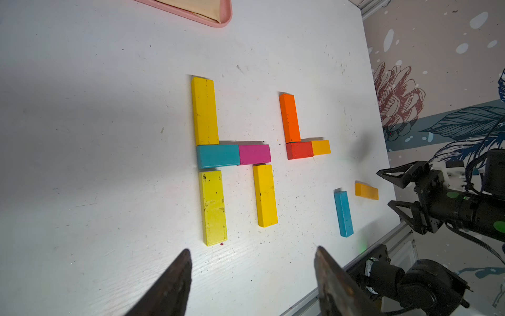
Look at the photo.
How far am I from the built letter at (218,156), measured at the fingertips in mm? 164
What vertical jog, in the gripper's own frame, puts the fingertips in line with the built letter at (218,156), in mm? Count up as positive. -24
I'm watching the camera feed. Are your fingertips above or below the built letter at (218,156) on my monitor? below
